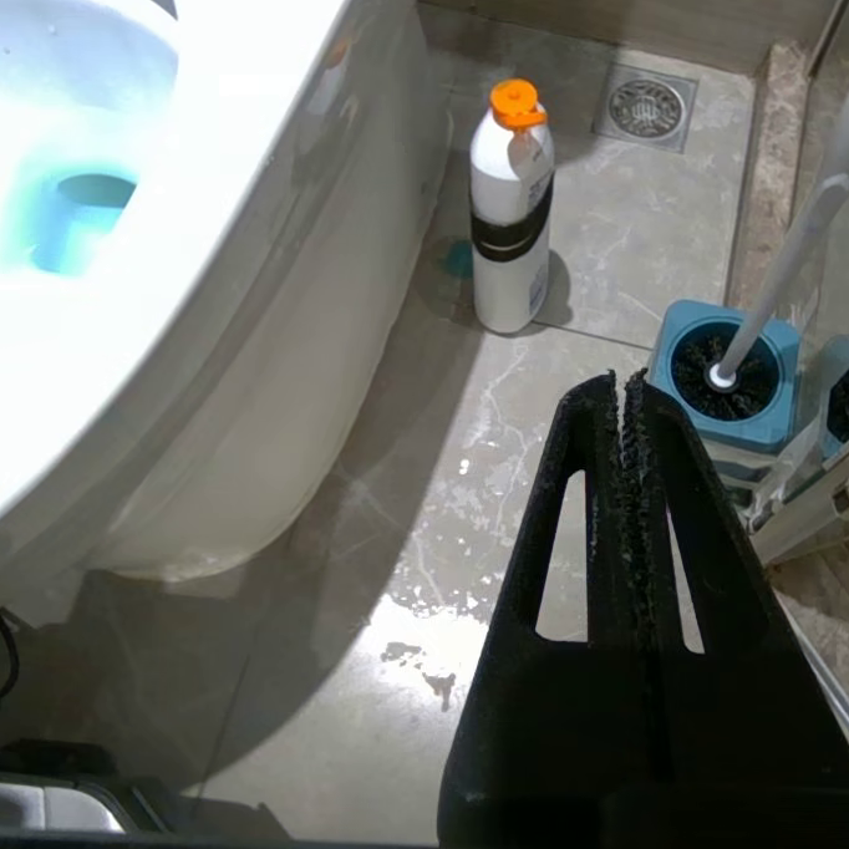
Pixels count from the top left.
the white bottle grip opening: 56 mm
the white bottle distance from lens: 514 mm
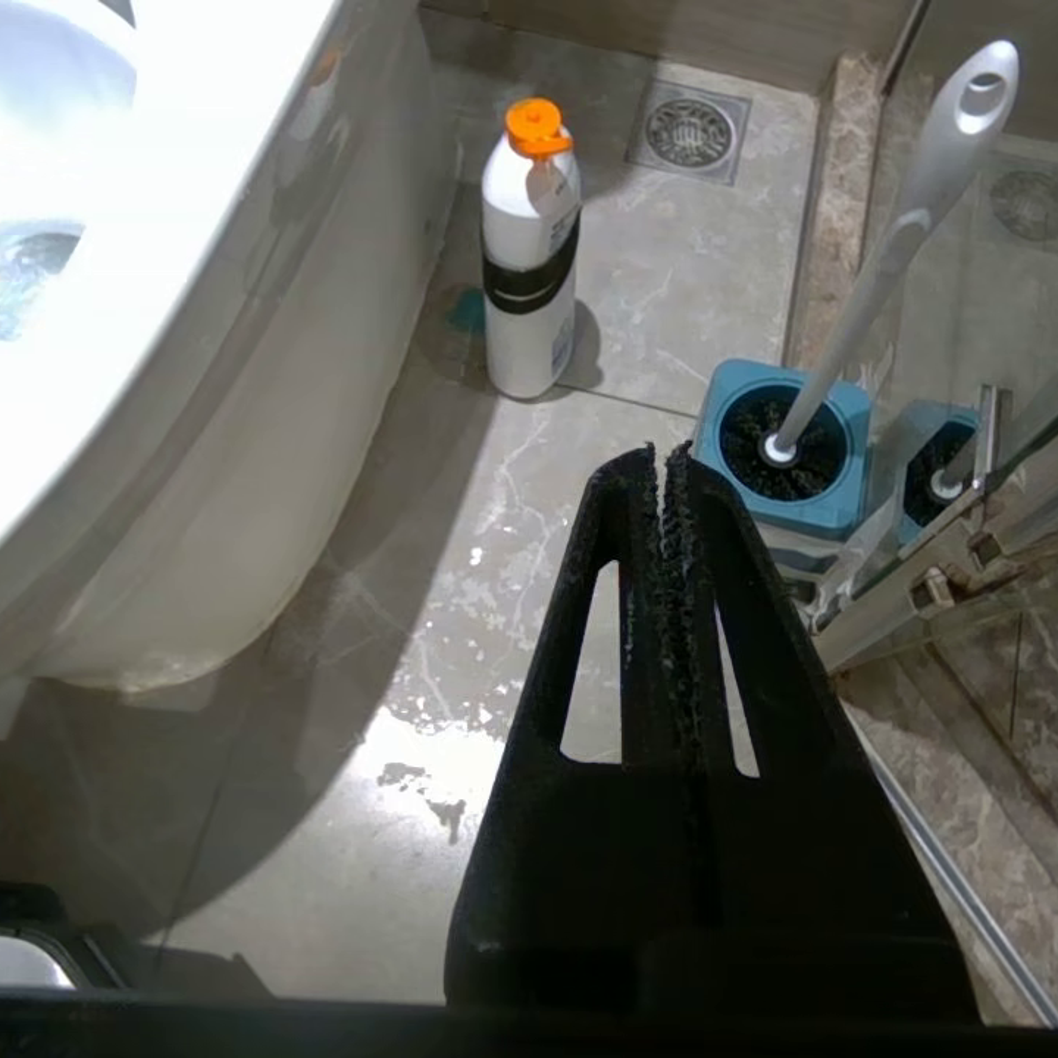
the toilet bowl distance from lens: 533 mm
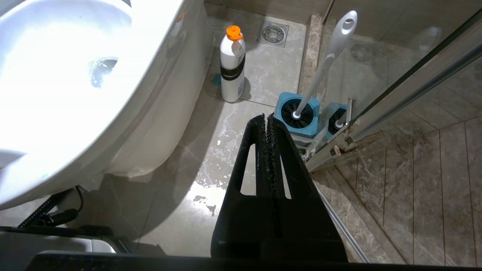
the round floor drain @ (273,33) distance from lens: 827 mm
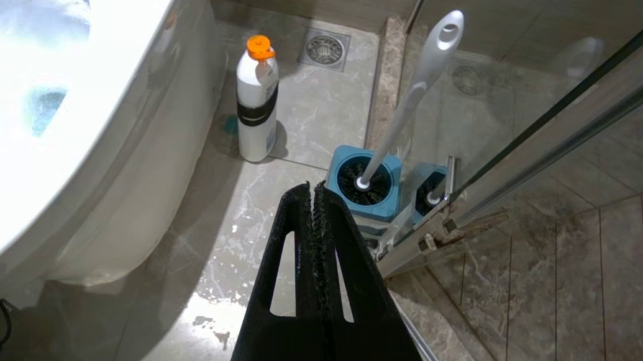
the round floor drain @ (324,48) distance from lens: 825 mm
